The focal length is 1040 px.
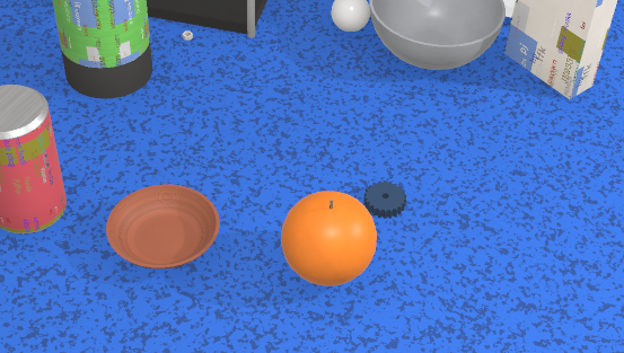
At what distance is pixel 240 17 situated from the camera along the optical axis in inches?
44.66

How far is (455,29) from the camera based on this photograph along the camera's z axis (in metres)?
1.14

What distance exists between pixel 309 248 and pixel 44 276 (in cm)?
23.0

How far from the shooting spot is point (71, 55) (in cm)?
102.6

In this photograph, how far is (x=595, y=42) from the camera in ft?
3.40

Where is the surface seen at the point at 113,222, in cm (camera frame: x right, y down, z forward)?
(-17.3, 4.0, 91.5)

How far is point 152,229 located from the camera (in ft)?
3.05

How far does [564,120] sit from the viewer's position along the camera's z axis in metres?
1.06

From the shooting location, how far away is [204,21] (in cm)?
113.7

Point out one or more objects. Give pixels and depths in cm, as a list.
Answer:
- gear (385, 200): 95.5 cm
- bowl (163, 226): 93.2 cm

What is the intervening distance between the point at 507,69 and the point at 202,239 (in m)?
0.40

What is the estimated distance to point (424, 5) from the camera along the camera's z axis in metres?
1.15

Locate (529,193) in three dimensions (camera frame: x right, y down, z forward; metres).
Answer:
(0.208, 0.016, 0.981)
